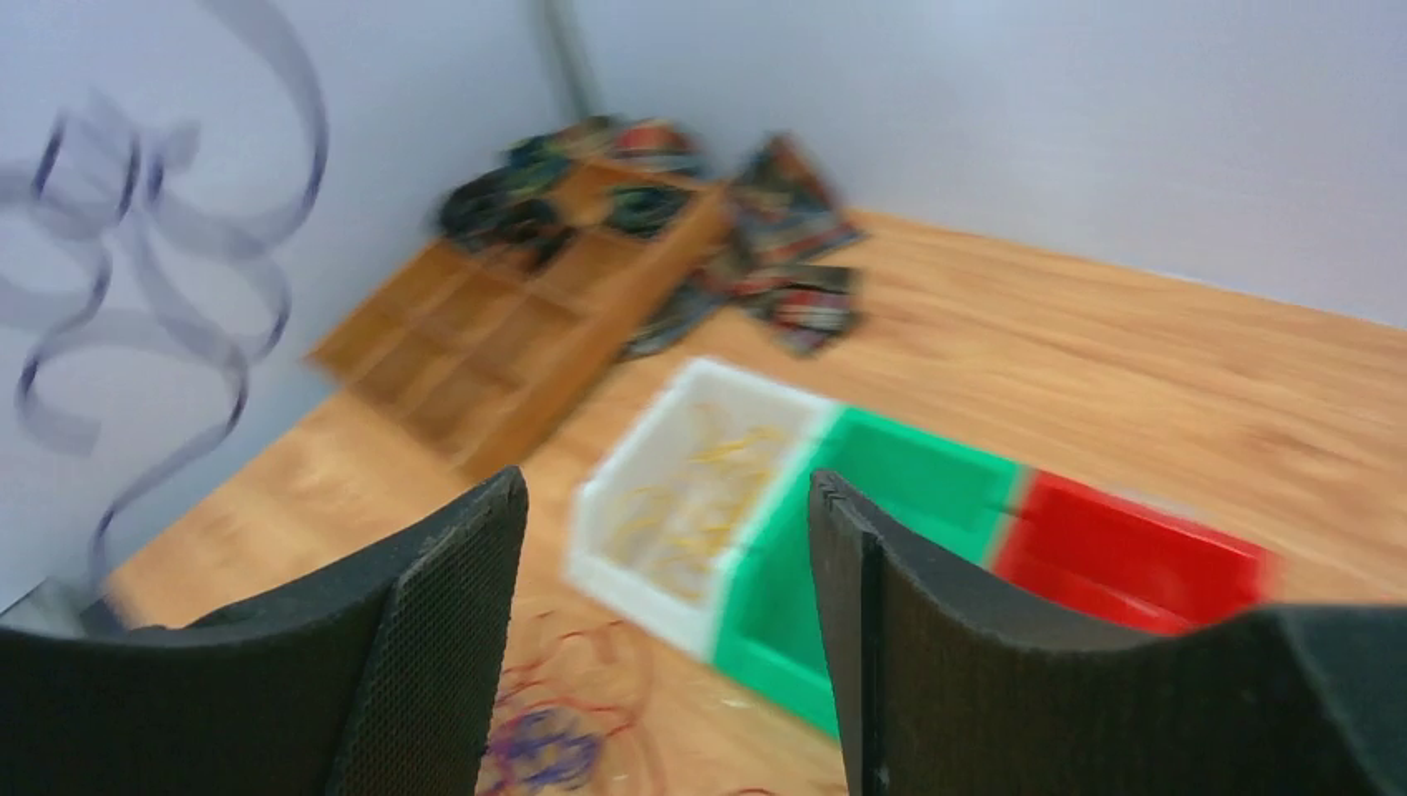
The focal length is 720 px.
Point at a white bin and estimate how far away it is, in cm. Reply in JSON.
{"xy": [657, 496], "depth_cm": 52.8}
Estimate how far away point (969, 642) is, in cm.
6.4
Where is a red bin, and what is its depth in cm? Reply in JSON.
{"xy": [1130, 564], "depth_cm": 40.6}
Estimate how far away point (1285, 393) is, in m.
0.502
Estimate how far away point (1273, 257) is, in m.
0.541
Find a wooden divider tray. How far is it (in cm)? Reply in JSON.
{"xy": [477, 347], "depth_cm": 63.1}
